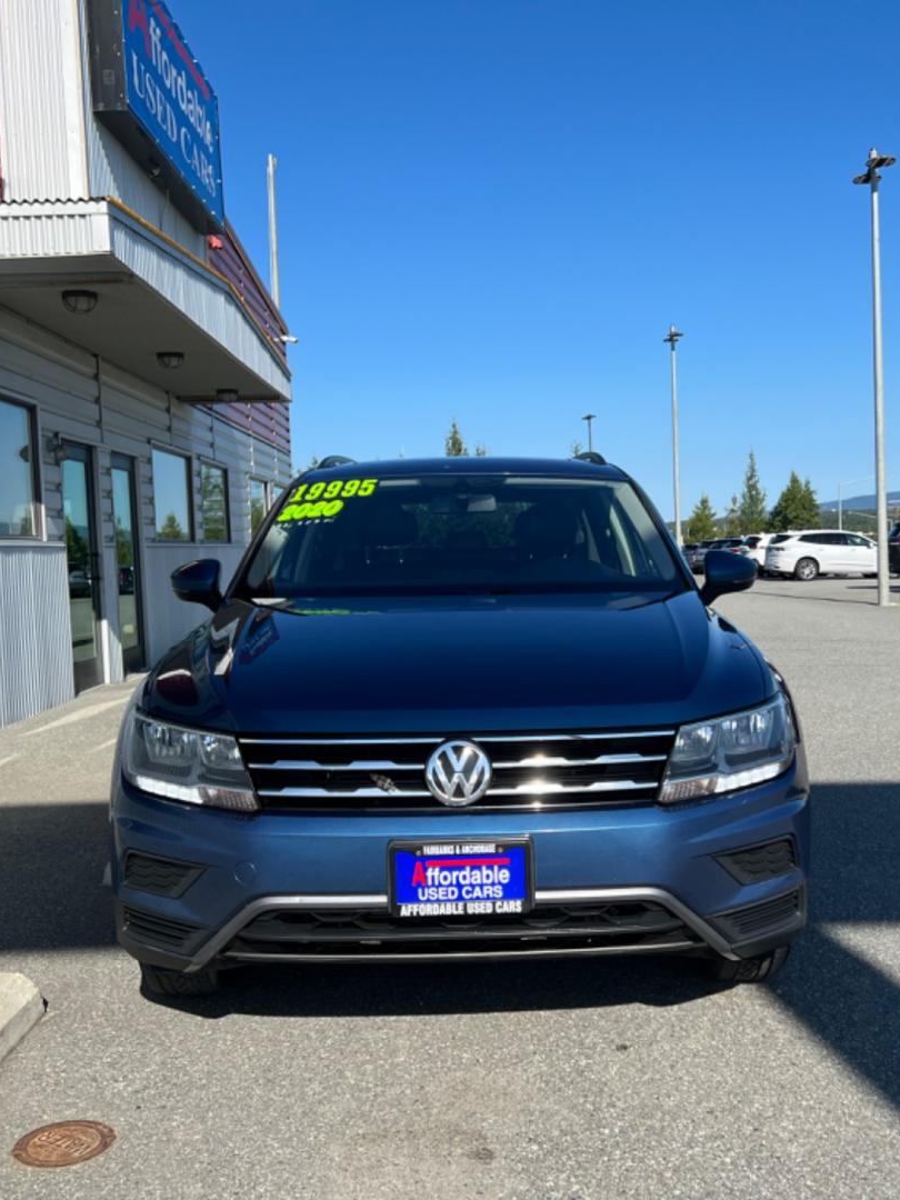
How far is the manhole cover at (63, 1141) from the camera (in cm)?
267.2
